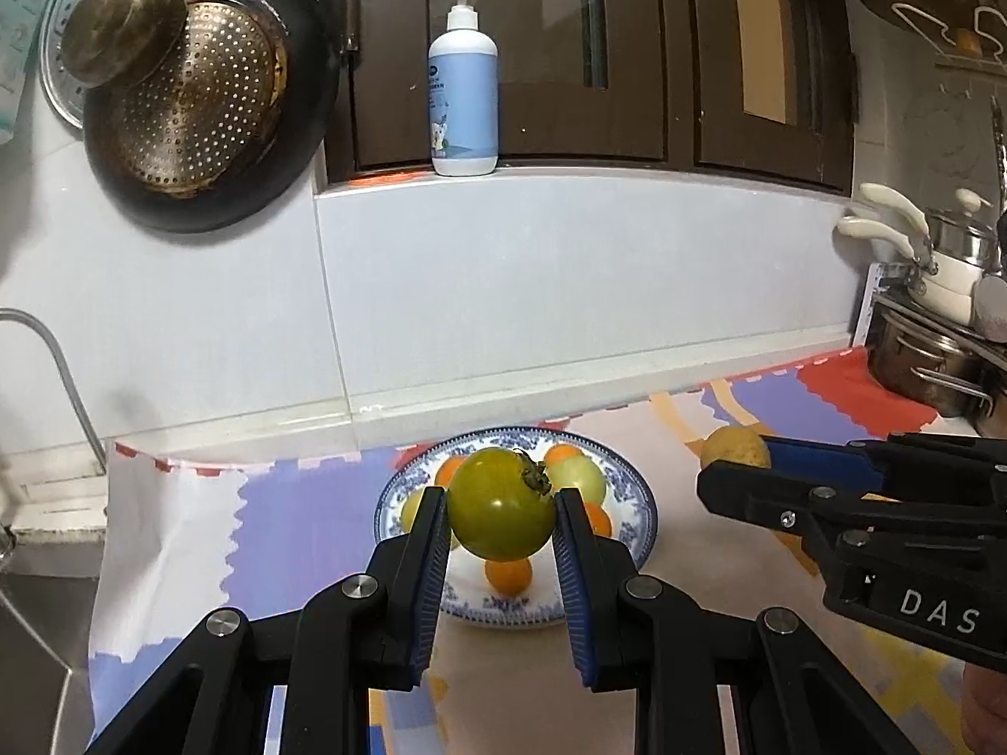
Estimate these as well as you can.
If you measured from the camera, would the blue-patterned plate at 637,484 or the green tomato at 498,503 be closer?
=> the green tomato
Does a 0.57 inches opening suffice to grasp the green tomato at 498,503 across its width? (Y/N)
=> N
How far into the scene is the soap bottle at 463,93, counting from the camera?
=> ~32.3 centimetres
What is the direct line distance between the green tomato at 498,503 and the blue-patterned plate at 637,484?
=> ~28.7 centimetres
